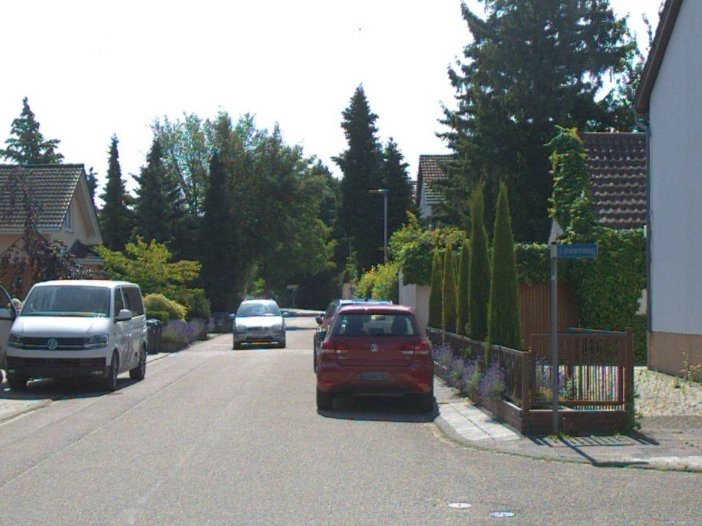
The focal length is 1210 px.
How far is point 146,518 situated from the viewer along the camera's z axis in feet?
28.7

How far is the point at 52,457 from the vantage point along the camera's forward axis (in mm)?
12643

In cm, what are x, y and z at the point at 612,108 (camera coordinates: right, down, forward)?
(1141, -644, 5322)

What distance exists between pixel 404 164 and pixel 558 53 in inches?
592

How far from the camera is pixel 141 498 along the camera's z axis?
9.54 metres

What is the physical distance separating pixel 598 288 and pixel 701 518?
20109 millimetres

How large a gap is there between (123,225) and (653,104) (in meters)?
39.7

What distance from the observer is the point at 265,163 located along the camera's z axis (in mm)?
68290

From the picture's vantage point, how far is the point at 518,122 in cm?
5590

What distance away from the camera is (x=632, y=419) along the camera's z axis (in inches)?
562

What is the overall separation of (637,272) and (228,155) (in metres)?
40.1

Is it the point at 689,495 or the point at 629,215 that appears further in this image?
the point at 629,215

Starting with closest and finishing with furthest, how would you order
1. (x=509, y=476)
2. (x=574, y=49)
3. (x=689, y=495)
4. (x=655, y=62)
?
(x=689, y=495) → (x=509, y=476) → (x=655, y=62) → (x=574, y=49)

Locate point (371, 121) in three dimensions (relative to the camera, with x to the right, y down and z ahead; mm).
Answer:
(1154, -7751, 69742)

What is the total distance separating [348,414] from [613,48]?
139 ft

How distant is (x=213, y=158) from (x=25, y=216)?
66.5 feet

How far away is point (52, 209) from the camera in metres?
44.9

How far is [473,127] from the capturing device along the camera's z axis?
56007 millimetres

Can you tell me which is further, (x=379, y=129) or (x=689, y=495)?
(x=379, y=129)

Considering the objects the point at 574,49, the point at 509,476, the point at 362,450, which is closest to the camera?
the point at 509,476

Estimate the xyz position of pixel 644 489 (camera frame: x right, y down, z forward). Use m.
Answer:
(2.45, 1.81, 10.09)

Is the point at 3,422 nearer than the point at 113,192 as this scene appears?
Yes

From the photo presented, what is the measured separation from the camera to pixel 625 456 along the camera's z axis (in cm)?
1242
